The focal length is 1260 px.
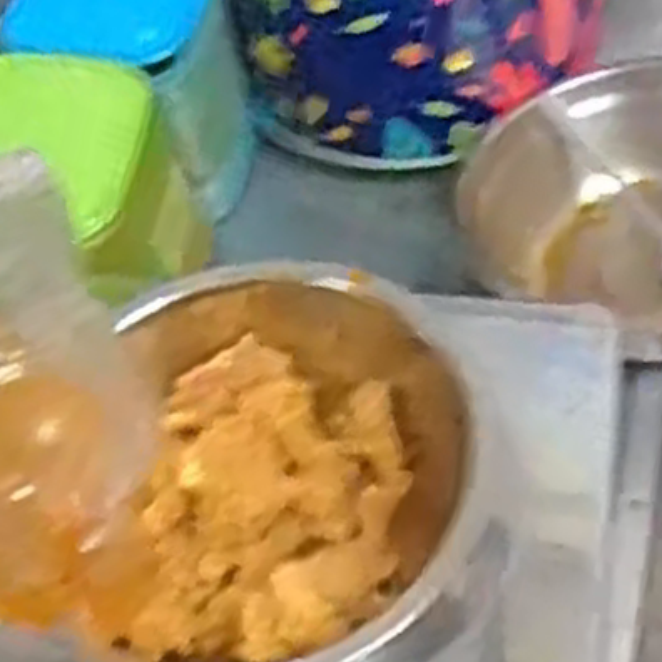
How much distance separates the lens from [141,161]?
2.017ft

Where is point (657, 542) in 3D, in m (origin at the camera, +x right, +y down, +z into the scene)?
(0.154, 0.100, 0.595)

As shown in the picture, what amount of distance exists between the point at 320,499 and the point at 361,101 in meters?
0.29

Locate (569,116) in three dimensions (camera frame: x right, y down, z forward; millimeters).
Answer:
(137, -123, 711)

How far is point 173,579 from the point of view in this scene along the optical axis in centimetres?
48.1

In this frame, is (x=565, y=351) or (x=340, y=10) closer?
(x=565, y=351)

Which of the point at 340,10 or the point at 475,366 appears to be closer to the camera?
the point at 475,366

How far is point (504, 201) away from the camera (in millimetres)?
699

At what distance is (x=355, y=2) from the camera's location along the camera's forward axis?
2.142 ft

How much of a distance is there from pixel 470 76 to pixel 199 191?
0.17 meters

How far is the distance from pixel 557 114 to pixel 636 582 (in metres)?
0.27

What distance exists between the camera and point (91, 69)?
582 mm

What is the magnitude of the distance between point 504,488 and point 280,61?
309 millimetres

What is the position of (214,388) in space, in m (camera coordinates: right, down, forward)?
(-0.046, 0.022, 0.511)

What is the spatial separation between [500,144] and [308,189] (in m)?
0.15

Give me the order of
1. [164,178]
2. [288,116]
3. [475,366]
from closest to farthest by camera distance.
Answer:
[475,366] → [164,178] → [288,116]

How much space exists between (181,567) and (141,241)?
0.20 m

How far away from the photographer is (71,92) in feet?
1.89

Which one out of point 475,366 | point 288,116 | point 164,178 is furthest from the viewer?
point 288,116

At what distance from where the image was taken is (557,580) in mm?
532

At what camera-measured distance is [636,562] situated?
0.59 m

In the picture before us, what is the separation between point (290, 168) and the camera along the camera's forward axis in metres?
0.80
